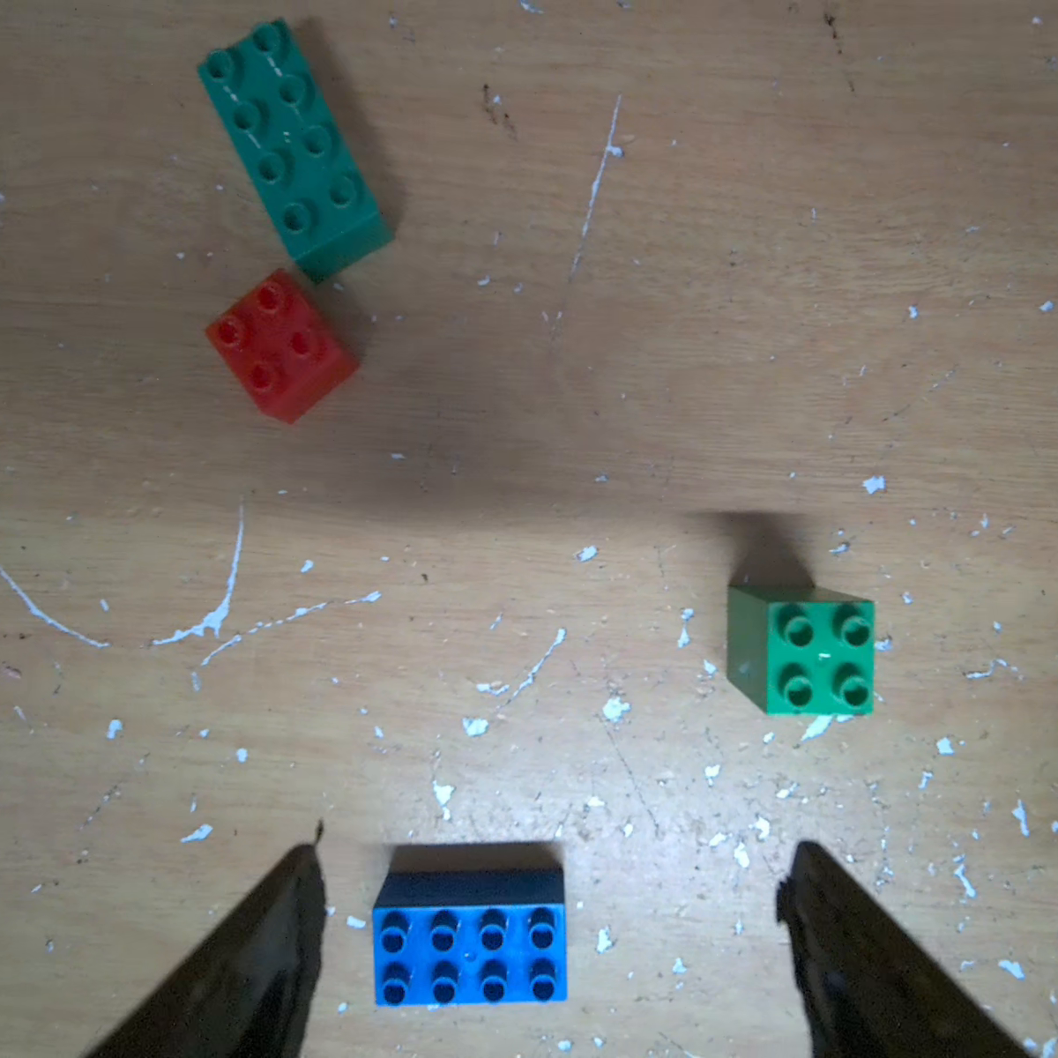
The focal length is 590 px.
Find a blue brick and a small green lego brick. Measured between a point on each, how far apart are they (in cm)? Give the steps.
Blue brick: pixel (471, 931), depth ≈ 19.7 cm
Small green lego brick: pixel (277, 119), depth ≈ 18.4 cm
Offset across the image ≈ 25.2 cm
Depth offset = 19.7 - 18.4 = 1.3 cm
Distance = √(offset across the image² + depth offset²) = √(25.2² + 1.3²) = 25.2 cm
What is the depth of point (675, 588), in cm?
20.9
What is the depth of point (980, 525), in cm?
20.8
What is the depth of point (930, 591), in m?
0.209
